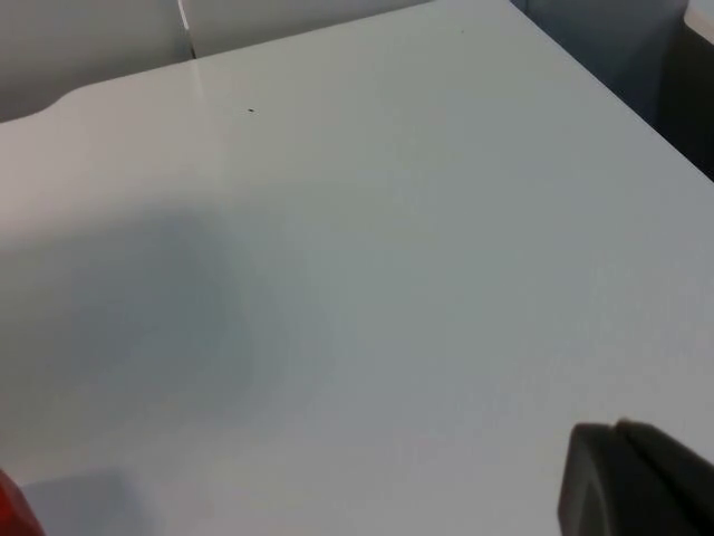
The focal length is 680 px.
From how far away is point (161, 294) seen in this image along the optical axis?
528 mm

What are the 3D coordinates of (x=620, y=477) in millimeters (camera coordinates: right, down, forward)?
(38, 27, 97)

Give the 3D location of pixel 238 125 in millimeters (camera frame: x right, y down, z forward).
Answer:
(-115, -158, 666)

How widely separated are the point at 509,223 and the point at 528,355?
13.0cm

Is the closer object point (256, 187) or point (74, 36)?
point (256, 187)

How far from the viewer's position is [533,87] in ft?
2.21

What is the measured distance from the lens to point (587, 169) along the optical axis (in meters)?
0.59

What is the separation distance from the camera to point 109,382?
1.564ft

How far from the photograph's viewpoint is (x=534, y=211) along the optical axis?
22.06 inches

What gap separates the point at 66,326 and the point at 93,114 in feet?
0.91

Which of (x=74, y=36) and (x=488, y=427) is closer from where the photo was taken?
(x=488, y=427)

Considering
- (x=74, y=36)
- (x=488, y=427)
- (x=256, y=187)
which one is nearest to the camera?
(x=488, y=427)

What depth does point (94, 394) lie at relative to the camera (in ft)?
1.54

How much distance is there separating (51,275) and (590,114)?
494 mm

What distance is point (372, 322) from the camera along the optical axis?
0.50 m

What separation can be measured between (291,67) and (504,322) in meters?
0.40

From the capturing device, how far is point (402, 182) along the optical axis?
23.46 inches

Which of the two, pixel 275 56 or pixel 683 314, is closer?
pixel 683 314

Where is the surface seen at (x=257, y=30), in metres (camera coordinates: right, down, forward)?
(-0.111, -0.291, 0.774)

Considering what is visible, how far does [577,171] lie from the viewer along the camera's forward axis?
1.932ft

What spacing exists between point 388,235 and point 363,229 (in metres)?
0.02

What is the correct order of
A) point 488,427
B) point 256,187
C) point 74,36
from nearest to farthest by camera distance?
point 488,427, point 256,187, point 74,36

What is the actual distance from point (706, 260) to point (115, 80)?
598mm
